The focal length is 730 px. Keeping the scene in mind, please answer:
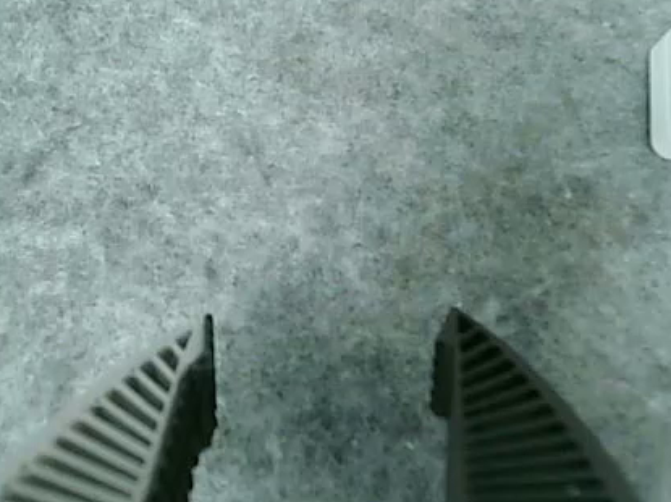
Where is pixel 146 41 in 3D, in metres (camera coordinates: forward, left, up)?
(0.169, 0.045, 0.050)

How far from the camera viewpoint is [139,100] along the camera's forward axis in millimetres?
166

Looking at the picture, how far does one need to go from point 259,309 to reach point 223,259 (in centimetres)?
1.4

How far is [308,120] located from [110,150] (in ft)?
0.150

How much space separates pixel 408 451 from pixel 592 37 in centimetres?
10.6

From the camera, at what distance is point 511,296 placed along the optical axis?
16.0 centimetres

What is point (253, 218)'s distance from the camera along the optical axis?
0.161 meters

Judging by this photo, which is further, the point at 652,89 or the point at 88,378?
the point at 652,89

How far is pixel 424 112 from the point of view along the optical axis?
0.169m

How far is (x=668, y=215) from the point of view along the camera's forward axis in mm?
167

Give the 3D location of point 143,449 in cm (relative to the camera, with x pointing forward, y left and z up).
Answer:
(9.3, 2.4, -2.5)

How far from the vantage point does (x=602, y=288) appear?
162 millimetres

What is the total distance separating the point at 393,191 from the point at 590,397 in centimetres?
5.9

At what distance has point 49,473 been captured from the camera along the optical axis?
0.087m

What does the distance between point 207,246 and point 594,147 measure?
9.0cm

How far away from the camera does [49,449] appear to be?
9.1 cm

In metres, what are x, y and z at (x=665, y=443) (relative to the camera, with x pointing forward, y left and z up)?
(0.155, -0.066, -0.039)

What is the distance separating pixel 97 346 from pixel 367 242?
0.062m

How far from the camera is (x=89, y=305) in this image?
0.505ft
